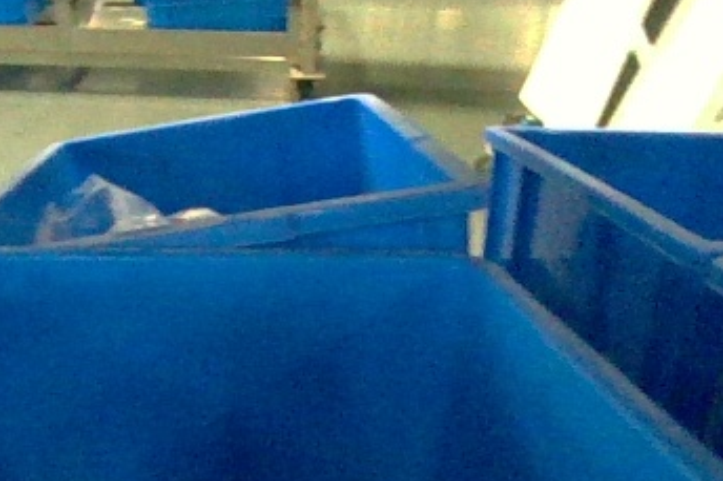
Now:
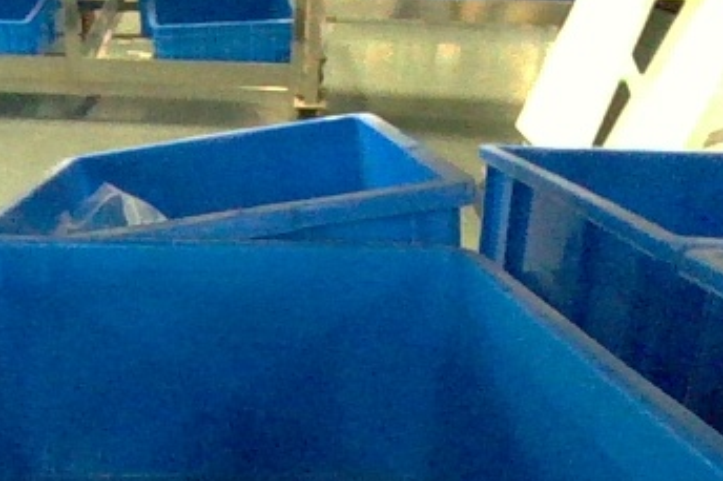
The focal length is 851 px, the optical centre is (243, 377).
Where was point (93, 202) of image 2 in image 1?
[80, 194]
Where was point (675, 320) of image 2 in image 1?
[701, 332]
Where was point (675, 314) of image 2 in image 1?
[701, 325]
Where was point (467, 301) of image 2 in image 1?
[478, 317]
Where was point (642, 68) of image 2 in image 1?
[652, 38]
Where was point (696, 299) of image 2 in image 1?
out of view
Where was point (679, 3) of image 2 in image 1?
out of view
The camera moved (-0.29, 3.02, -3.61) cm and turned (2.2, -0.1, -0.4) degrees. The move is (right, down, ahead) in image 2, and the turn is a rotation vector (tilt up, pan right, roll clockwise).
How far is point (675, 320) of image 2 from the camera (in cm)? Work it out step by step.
Same point in image 1: (701, 332)
Lens distortion: small
With the camera's turn undone = (701, 332) rotated by (-2.2, 0.1, 0.4) degrees = (703, 368)
Shift in y = 368 − 320 = 48 px
Pixels from centre = 368 − 377 = -9 px
Depth = (focal length × move down − pixels from centre × move ahead) ÷ shift = (851 × 3.02 − (-9) × (-3.61)) ÷ 48 = (2570.02 − 32.49) ÷ 48 = 2537.53 ÷ 48 = 52.9 cm
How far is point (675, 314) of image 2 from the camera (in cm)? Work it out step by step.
Same point in image 1: (701, 325)
Lens distortion: small
With the camera's turn undone = (701, 325) rotated by (-2.2, 0.1, 0.4) degrees = (702, 361)
Shift in y = 361 − 314 = 47 px
Pixels from centre = 361 − 377 = -16 px
Depth = (focal length × move down − pixels from centre × move ahead) ÷ shift = (851 × 3.02 − (-16) × (-3.61)) ÷ 47 = (2570.02 − 57.76) ÷ 47 = 2512.26 ÷ 47 = 53.5 cm
